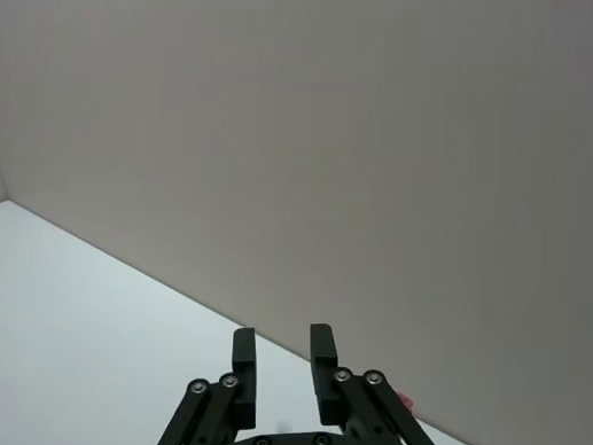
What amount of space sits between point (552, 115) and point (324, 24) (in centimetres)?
14.1

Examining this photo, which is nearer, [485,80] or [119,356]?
[485,80]

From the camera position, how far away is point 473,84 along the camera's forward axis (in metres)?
0.244

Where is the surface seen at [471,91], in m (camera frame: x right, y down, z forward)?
(0.094, -0.071, 0.246)

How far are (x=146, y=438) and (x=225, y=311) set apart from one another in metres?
0.156

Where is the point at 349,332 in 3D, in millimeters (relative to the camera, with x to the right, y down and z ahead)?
(45, 94, 395)

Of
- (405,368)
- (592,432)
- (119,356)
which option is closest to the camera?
(592,432)

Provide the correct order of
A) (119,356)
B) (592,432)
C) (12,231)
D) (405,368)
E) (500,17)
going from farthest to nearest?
(12,231) → (119,356) → (405,368) → (592,432) → (500,17)

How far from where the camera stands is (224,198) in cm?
42.1

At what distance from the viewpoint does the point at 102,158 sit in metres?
0.528

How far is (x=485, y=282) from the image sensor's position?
292 millimetres

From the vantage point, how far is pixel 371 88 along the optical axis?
0.924 ft

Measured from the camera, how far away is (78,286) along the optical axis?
0.559 metres

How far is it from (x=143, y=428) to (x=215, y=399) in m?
0.300

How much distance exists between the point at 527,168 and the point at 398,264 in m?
0.113

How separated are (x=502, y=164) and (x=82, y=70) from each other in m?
0.430

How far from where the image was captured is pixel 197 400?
14.3 cm

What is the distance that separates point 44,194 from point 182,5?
1.583 ft

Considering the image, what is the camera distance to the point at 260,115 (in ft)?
1.141

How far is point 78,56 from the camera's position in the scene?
0.464 meters

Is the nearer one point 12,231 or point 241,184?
point 241,184

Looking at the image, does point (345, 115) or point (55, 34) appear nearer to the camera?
point (345, 115)

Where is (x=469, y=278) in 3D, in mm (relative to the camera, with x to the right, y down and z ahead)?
(111, 36, 298)
